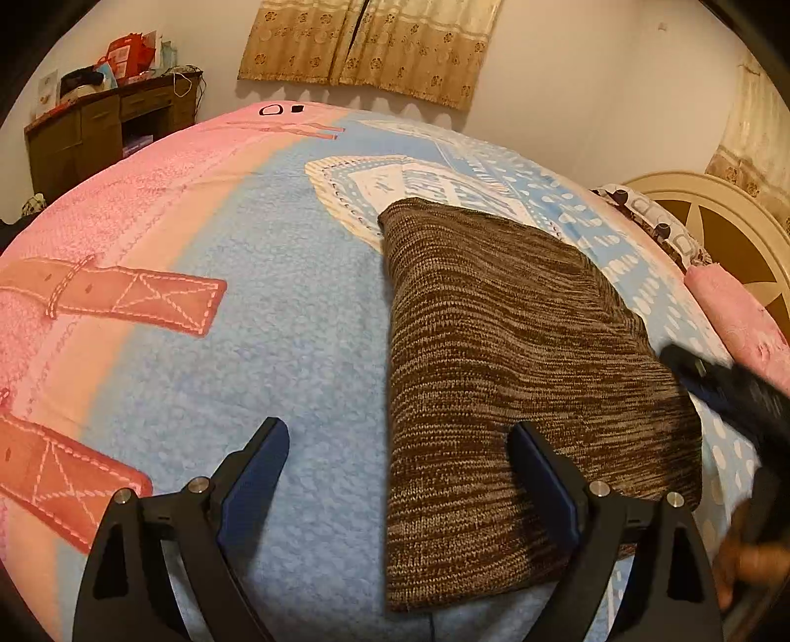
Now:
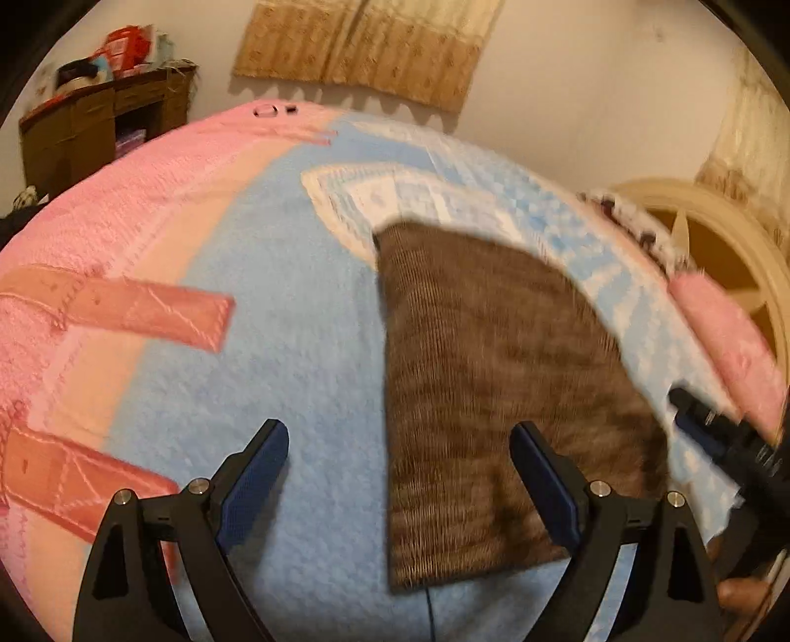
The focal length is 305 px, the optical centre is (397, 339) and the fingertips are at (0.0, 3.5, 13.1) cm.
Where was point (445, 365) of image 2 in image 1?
[455, 350]
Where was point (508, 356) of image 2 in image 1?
[527, 339]
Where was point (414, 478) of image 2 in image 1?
[416, 482]
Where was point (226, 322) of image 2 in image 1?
[216, 308]
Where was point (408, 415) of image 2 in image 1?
[411, 408]
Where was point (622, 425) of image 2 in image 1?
[654, 413]
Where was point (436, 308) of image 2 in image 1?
[444, 287]
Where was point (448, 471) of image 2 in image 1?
[456, 473]
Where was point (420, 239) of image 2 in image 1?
[427, 216]
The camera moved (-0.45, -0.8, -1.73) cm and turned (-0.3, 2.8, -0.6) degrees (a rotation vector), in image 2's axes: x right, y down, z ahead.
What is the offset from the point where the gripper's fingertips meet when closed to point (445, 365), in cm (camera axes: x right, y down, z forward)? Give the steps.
In image 1: (455, 350)
Lens distortion: small
Without the rotation = (455, 350) rotated by (0.3, -2.8, 0.6) degrees = (440, 349)
Disparity in y = 349 - 365 = -16 px
Pixels from centre = 349 - 339 = 10 px
Depth = (focal length · move down - pixels from centre · move ahead) / disparity = (305 · (-0.8) - 10 · (-1.73)) / (-16) = (-244 - (-17.3)) / (-16) = -226.7 / (-16) = 14.2 cm
Right of the camera = (x - centre x) · depth / focal length = (445 - 397) · 14.2 / 305 = 2.2 cm
Down from the camera = (y - centre y) · depth / focal length = (365 - 339) · 14.2 / 305 = 1.2 cm
Offset = (right, down, depth) - fingertips = (2.2, 1.2, 14.2) - (0.0, 3.5, 13.1) = (2.2, -2.3, 1.1) cm
Between the fingers? no
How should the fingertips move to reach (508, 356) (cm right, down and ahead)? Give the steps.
In image 1: (527, 339)
Lens distortion: too large to triangulate
Estimated depth ≈ 16.7 cm
Right of the camera ≈ 6.4 cm
Down from the camera ≈ 1.0 cm
Offset = (right, down, depth) - fingertips = (6.4, 1.0, 16.7) - (0.0, 3.5, 13.1) = (6.4, -2.5, 3.6) cm
Between the fingers? no
